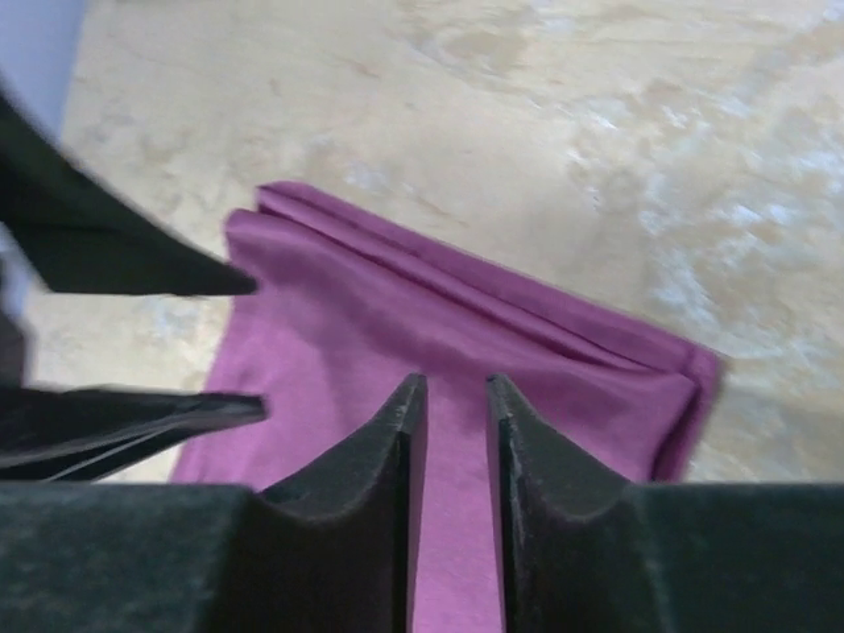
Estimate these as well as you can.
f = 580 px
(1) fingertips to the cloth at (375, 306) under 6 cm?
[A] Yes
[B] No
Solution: B
